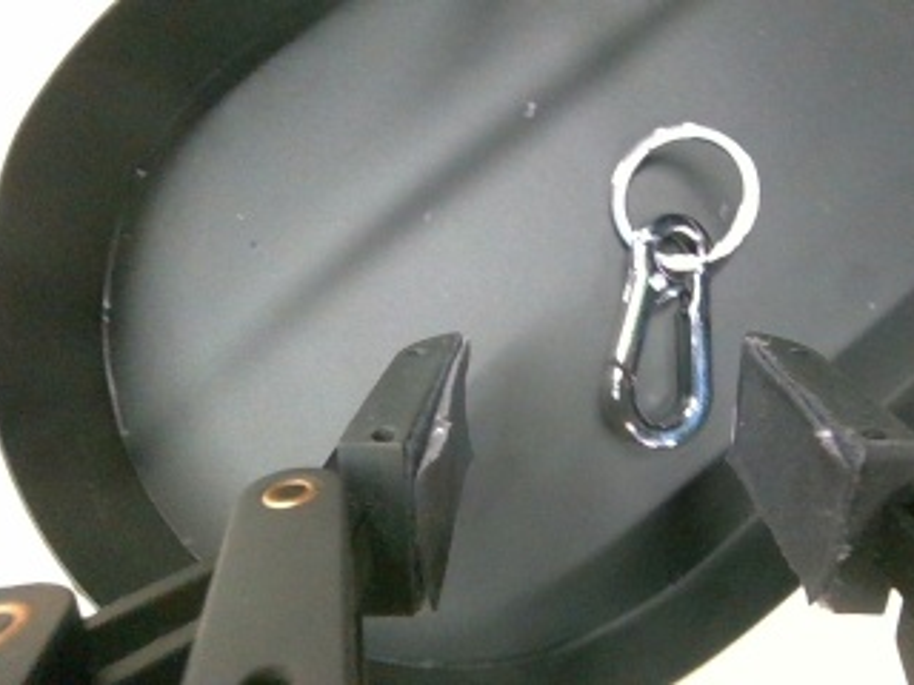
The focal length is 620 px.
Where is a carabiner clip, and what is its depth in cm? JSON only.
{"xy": [669, 238], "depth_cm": 13.7}
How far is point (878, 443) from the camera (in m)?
0.067
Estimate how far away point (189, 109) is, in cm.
13.4
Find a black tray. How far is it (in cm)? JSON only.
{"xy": [304, 184], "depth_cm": 13.5}
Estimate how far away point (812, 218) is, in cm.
14.1
